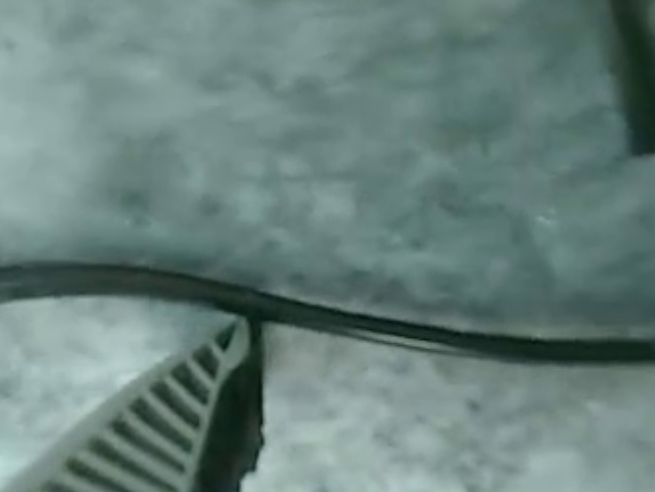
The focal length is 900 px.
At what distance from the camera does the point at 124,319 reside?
0.130 meters

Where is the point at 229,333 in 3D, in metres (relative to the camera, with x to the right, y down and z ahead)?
(-0.013, 0.012, 0.122)

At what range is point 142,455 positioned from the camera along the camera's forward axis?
0.099m

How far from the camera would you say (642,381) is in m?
0.136

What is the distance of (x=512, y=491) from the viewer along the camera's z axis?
5.76 inches

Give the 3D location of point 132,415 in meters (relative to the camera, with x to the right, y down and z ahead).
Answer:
(-0.022, 0.019, 0.104)

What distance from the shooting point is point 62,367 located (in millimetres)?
133

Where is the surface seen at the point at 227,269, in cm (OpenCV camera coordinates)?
(-1.4, 0.3, 13.1)

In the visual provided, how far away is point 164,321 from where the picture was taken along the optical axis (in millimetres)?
130

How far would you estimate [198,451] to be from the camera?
0.100 m

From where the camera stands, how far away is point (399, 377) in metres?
0.136

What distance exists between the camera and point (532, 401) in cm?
13.8
